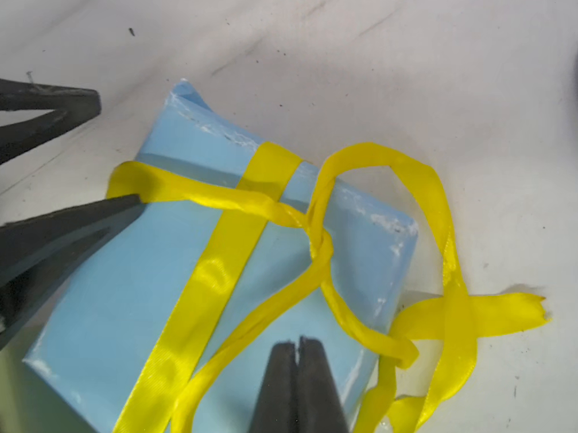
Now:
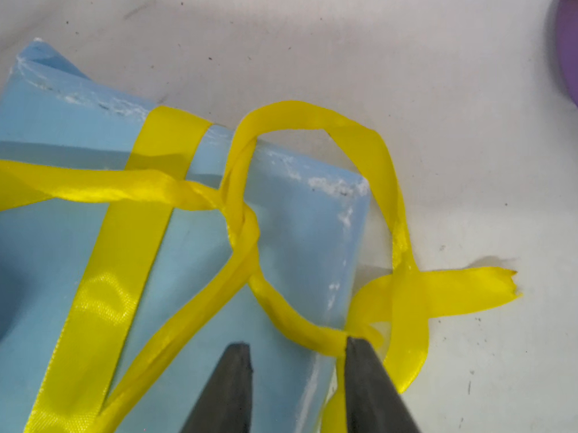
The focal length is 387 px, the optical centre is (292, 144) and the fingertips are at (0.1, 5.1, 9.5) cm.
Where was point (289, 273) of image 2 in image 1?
[348, 283]
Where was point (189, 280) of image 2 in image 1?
[274, 274]
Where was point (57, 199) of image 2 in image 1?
[189, 201]
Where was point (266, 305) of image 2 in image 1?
[331, 305]
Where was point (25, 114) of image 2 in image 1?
[172, 136]
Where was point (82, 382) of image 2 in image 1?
[191, 332]
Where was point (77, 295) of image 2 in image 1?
[195, 269]
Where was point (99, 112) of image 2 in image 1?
[223, 141]
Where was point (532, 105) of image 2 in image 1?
[565, 139]
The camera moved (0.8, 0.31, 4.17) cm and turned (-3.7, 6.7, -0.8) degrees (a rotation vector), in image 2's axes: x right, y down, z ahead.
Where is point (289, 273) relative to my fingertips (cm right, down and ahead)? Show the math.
Match in image 1: (348, 283)
Lens distortion: small, but non-square pixels can throw off triangulation
Depth ≈ 11.4 cm
Right of the camera ≈ -0.1 cm
Down from the camera ≈ 3.6 cm
From the fingertips = (right, down, depth) - fingertips = (-0.1, 3.6, 11.4) - (0.1, 5.1, 9.5) = (-0.2, -1.5, 1.9) cm
Is that point where the fingertips would close? no
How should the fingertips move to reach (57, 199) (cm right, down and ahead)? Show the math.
Match in image 1: (189, 201)
Lens distortion: small
With the camera's turn undone = (189, 201) rotated by (3.7, -6.7, 0.8) degrees = (139, 176)
Disparity in x = 139 - 57 = 82 px
Pixels from centre = 139 - 292 = -153 px
Depth = (focal length × move right - pixels from centre × move ahead) / disparity = (387 × 0.8 - (-153) × 4.17) / 82 = (309.6 - (-638.01)) / 82 = 947.61 / 82 = 11.6 cm
Right of the camera = (x - centre x) × depth / focal length = (57 - 292) × 11.6 / 387 = -7.0 cm
Down from the camera = (y - centre y) × depth / focal length = (199 - 144) × 11.6 / 387 = 1.6 cm
From the fingertips = (right, down, depth) - fingertips = (-7.0, 1.6, 11.6) - (0.1, 5.1, 9.5) = (-7.1, -3.5, 2.1) cm
Is that point where the fingertips would close? no
